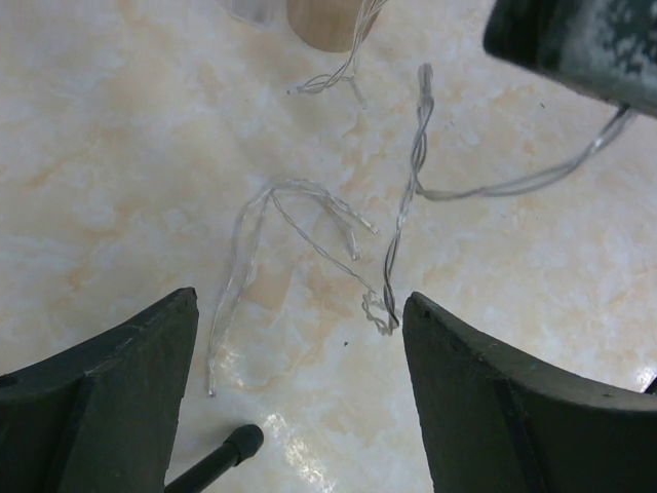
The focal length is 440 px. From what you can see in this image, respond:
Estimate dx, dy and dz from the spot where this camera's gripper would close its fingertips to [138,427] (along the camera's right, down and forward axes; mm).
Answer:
(-31, 21, -53)

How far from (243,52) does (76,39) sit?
123mm

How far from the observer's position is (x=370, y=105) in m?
0.365

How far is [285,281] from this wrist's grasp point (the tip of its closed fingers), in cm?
16.3

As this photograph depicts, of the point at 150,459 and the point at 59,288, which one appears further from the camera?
the point at 59,288

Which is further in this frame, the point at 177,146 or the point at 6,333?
the point at 177,146

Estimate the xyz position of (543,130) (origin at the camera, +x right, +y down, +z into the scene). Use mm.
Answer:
(190, -103, 407)

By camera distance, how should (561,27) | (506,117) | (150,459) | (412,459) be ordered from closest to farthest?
(561,27) < (150,459) < (412,459) < (506,117)

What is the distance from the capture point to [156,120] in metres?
0.313

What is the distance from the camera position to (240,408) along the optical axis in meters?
0.283

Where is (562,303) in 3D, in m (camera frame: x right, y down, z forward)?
(0.187, 0.046, 0.369)

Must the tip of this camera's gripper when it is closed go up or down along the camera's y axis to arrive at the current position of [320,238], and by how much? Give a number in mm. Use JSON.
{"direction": "up", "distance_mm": 25}

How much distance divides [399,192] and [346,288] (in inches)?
3.52

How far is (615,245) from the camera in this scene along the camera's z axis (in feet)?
1.305

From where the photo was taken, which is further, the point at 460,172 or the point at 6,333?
the point at 460,172

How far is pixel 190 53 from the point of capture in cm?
33.3

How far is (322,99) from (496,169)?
0.517ft

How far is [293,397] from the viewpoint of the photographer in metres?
0.294

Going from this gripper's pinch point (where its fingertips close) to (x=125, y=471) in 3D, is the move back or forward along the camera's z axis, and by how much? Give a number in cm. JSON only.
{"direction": "back", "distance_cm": 5.9}

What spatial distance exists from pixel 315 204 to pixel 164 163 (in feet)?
0.369

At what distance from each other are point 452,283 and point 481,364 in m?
0.265

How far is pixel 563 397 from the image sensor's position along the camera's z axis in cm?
6.7

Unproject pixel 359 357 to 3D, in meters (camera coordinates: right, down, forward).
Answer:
(0.021, 0.078, 0.313)

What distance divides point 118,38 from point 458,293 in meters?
0.321

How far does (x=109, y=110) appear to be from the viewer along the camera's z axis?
12.01 inches

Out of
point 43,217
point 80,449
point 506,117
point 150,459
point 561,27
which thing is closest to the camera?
point 561,27

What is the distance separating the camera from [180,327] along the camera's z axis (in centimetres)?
12.9
